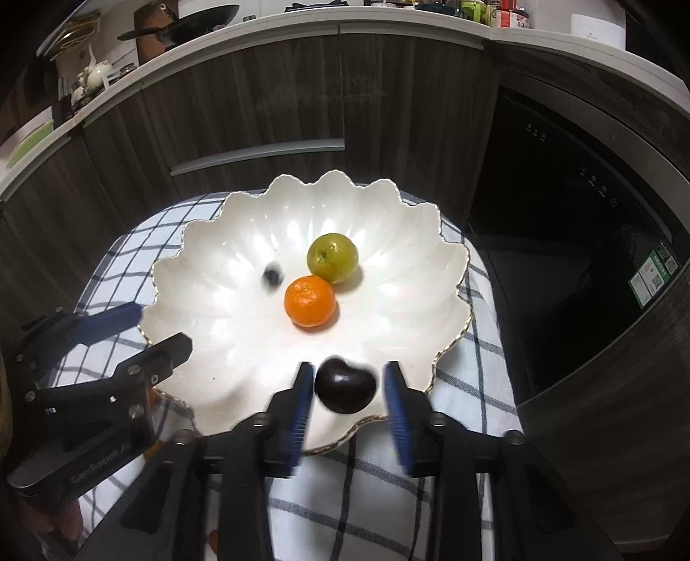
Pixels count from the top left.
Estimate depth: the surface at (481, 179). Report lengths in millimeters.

663 millimeters

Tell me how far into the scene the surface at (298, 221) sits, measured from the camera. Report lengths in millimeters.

296 millimeters

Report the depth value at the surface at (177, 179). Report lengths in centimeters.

69.8 centimeters

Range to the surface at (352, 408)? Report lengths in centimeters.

10.6 centimeters

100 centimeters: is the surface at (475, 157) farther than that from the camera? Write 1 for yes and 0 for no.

0

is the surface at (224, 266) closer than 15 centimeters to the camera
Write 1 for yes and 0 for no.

0

